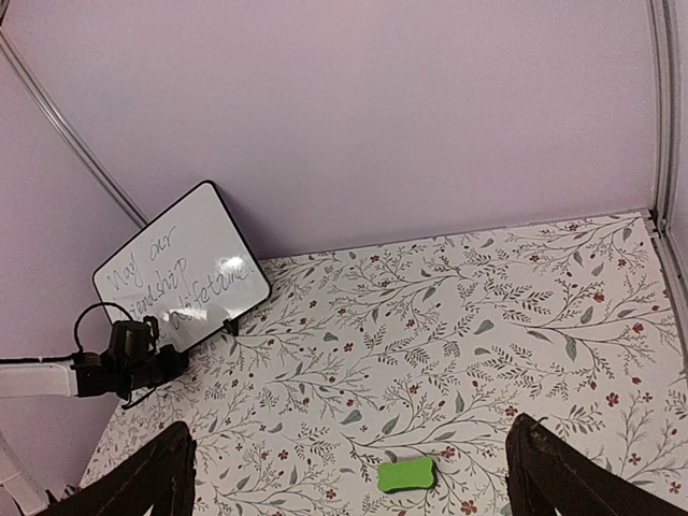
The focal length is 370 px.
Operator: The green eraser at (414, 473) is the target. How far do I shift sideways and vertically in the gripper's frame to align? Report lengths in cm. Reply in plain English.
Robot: To line the gripper up with the green eraser at (414, 473) in its own frame, it should move 7.9 centimetres to the right and 29.8 centimetres down.
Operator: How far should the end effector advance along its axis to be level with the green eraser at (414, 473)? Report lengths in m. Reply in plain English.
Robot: The approach-axis offset between the TCP and the green eraser at (414, 473) is 0.165 metres.
